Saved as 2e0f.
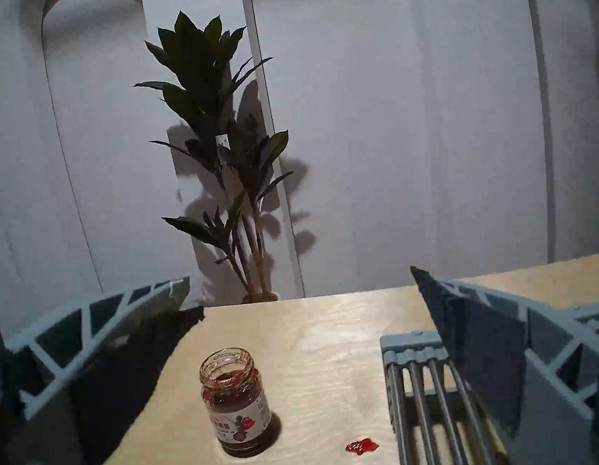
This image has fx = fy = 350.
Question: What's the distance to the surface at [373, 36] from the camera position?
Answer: 1.57 m

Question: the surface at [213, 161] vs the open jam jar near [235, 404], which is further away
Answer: The surface at [213, 161]

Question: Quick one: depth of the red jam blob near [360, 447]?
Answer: 0.32 m

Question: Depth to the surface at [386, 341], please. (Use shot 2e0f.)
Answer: 0.31 m

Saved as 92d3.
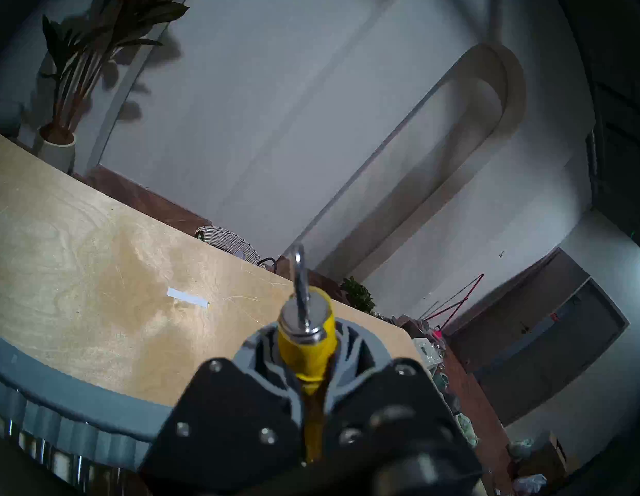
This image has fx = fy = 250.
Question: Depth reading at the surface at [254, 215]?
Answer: 1.58 m

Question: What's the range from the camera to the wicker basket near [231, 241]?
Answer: 1.20 m

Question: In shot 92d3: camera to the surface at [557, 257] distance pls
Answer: 3.17 m

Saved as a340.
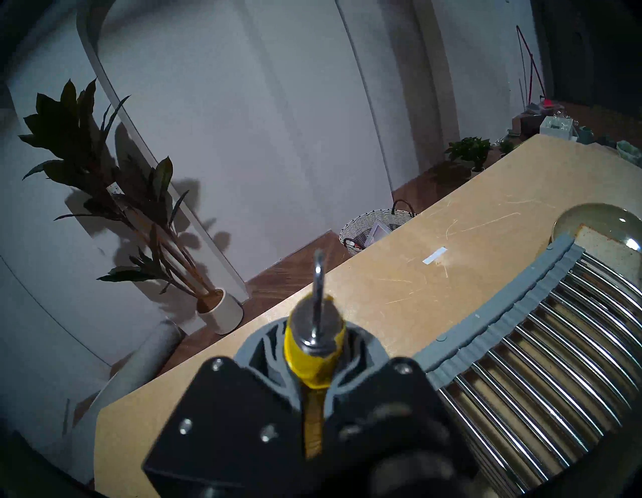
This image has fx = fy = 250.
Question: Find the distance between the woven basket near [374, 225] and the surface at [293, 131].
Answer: 0.82 m

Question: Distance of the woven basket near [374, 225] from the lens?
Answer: 1.30 m

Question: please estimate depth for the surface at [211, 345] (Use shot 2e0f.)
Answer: 0.52 m

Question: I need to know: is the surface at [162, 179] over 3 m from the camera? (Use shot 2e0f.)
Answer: Nope

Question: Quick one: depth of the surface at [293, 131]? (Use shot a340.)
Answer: 1.54 m

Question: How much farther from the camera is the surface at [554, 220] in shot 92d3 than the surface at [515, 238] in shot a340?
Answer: 2.53 m

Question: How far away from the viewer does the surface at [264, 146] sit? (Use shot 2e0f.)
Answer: 1.57 m

